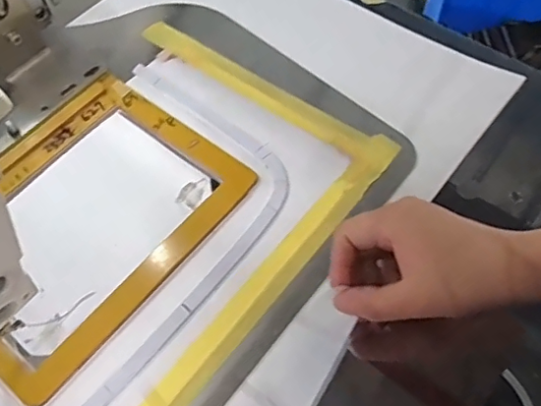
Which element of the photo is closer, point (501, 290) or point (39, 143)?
point (501, 290)

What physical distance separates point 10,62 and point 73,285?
200 millimetres

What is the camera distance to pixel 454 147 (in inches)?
18.24

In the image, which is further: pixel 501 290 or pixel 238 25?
pixel 238 25

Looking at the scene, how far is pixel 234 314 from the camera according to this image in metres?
0.376

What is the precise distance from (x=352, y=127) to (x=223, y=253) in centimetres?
14.6

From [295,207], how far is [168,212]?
93mm

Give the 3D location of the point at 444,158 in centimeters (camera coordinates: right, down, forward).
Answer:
(14.4, -3.7, 46.7)

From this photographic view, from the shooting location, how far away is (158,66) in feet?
1.603

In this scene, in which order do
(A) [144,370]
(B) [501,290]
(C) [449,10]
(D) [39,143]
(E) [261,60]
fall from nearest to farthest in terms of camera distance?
1. (B) [501,290]
2. (A) [144,370]
3. (D) [39,143]
4. (E) [261,60]
5. (C) [449,10]

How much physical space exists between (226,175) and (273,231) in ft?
0.196

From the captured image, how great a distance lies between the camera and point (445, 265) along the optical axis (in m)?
0.312

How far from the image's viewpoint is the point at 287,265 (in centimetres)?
39.2

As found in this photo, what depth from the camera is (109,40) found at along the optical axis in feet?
1.686

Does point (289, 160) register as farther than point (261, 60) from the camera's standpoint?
No

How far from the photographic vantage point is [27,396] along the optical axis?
349 millimetres

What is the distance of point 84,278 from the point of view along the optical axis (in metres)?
0.390

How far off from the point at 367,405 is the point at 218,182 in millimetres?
189

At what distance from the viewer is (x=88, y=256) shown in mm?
399

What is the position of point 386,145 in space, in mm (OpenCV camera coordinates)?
(89, -45, 432)

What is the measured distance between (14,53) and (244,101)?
190mm

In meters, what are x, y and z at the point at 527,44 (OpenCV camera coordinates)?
(0.365, -0.225, 0.795)

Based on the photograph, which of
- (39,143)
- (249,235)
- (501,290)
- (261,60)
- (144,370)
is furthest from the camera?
(261,60)
